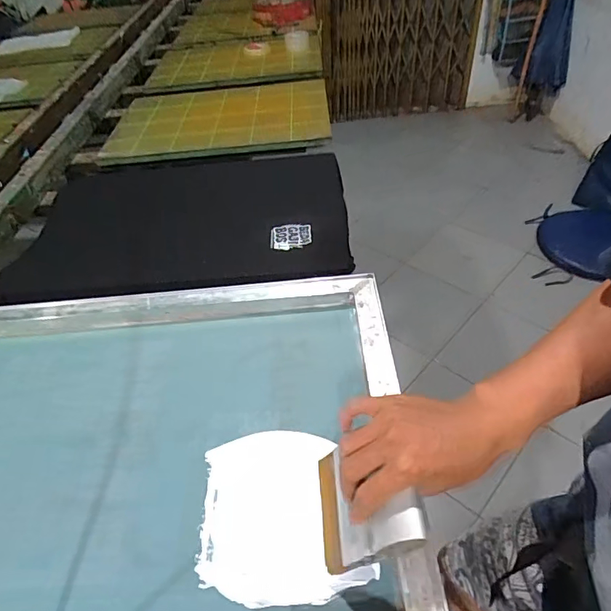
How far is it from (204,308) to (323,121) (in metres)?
0.785

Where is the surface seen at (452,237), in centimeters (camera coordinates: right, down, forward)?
(73.8, -34.6, 223.8)

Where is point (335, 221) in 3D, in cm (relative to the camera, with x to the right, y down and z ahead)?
(7.4, -20.9, 108.9)

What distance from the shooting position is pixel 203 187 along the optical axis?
1.060m

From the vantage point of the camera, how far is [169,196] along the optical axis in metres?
1.061

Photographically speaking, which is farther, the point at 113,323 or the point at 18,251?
the point at 18,251

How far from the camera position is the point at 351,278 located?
0.662 metres

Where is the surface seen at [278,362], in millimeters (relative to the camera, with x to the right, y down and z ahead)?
(-36, 76, 595)

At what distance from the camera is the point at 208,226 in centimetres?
110.5

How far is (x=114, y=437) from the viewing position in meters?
0.542

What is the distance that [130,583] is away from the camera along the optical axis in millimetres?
426

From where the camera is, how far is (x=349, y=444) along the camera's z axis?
1.297 feet

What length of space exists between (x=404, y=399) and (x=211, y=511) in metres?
0.241

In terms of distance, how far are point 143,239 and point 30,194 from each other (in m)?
0.252

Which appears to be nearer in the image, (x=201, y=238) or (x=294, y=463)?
(x=294, y=463)

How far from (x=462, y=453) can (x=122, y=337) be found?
1.620 feet

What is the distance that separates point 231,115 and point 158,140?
21.8 centimetres

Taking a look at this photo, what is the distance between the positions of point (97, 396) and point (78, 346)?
0.333ft

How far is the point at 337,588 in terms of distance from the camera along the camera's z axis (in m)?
0.414

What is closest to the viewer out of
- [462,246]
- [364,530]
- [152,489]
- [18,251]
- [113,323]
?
[364,530]

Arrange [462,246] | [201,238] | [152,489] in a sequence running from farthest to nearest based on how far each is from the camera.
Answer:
[462,246] > [201,238] > [152,489]

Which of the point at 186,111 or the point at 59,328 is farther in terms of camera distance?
the point at 186,111

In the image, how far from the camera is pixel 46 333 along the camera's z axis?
66.3cm
